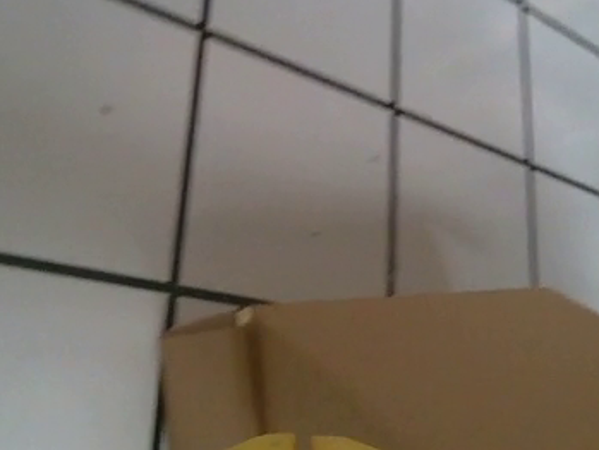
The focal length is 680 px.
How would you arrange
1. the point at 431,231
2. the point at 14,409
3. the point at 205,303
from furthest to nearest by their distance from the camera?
1. the point at 431,231
2. the point at 205,303
3. the point at 14,409

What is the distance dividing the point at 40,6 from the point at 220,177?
8.4cm

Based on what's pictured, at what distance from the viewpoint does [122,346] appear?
0.216m

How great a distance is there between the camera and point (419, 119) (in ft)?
1.060

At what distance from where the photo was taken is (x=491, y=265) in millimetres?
334

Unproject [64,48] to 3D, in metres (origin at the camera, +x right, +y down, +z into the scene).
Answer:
(-0.078, -0.059, 0.225)

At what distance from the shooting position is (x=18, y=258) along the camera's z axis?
0.203 meters

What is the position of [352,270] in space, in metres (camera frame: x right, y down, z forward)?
(0.022, 0.019, 0.280)

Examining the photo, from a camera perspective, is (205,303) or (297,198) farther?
(297,198)

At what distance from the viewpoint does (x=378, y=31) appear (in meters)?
0.318

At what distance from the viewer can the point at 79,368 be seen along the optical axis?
0.680ft

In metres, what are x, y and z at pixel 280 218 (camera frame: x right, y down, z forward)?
(-0.007, -0.002, 0.264)

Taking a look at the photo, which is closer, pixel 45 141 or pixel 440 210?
pixel 45 141

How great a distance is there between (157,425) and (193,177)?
0.086m

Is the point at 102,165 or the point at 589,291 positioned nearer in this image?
the point at 102,165

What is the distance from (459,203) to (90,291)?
0.185 metres

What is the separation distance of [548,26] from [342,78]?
0.180 meters

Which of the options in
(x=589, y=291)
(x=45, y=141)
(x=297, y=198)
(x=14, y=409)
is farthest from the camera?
(x=589, y=291)

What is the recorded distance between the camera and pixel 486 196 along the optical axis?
1.119 feet

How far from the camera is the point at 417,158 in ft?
1.040

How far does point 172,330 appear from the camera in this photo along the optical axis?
8.90 inches

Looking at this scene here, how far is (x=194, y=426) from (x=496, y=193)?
8.18 inches

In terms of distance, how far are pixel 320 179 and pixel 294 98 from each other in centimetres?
3.5
